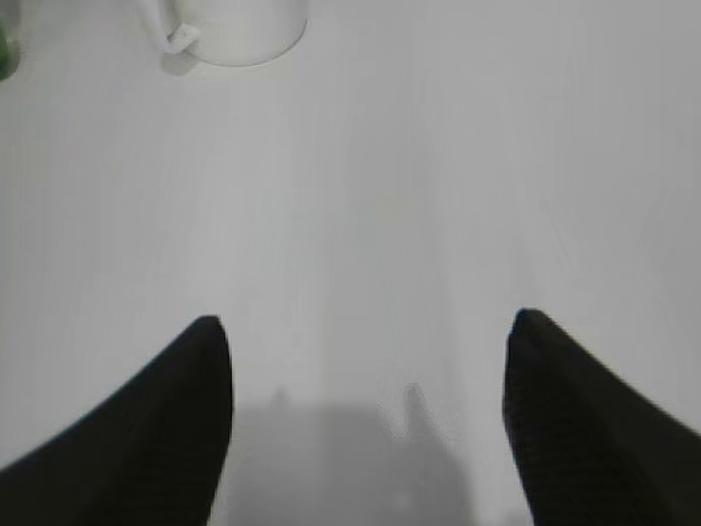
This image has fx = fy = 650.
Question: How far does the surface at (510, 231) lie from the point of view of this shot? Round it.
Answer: roughly 31 cm

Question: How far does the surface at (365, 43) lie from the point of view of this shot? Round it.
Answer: roughly 39 cm

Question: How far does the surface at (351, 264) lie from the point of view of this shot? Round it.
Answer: roughly 31 cm

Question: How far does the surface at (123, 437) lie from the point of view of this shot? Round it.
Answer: roughly 8 cm

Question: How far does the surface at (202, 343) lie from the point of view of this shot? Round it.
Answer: roughly 11 cm

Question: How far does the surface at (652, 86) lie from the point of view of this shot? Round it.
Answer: roughly 36 cm

